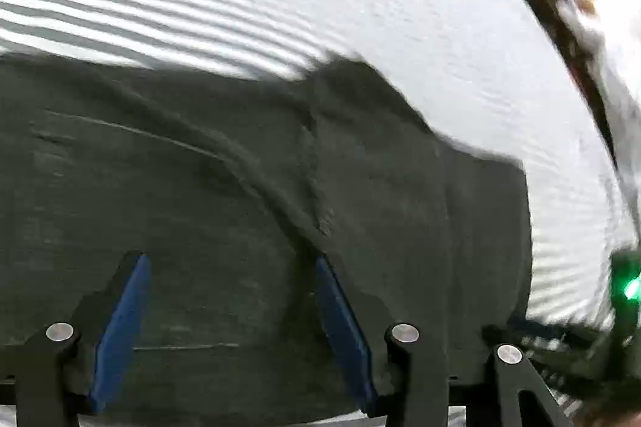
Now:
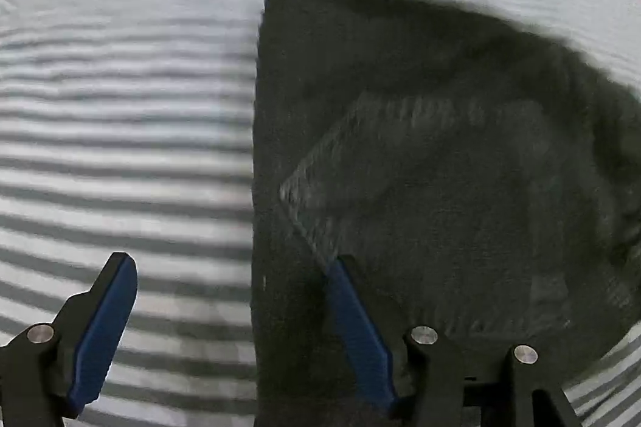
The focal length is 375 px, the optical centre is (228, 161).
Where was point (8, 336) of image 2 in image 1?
hidden
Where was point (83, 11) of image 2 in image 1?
[129, 11]
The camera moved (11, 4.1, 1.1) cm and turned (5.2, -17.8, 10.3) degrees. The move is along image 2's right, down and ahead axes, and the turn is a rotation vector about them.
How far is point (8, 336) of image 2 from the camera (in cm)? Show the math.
Match in image 1: hidden, so can't triangulate
Depth by eye ≈ 13.4 cm
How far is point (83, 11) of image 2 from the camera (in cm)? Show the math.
Match in image 1: (129, 11)
Lens distortion: too large to triangulate
Depth by eye ≈ 26.8 cm
